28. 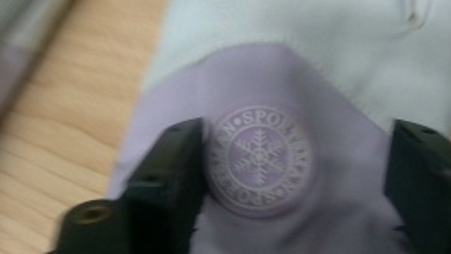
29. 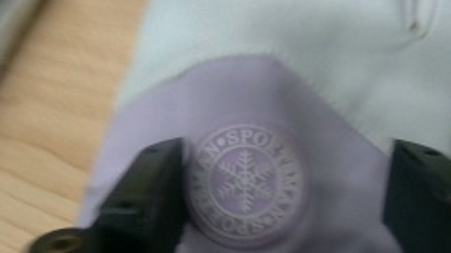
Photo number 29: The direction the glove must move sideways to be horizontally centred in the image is left.
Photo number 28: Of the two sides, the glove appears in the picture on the right.
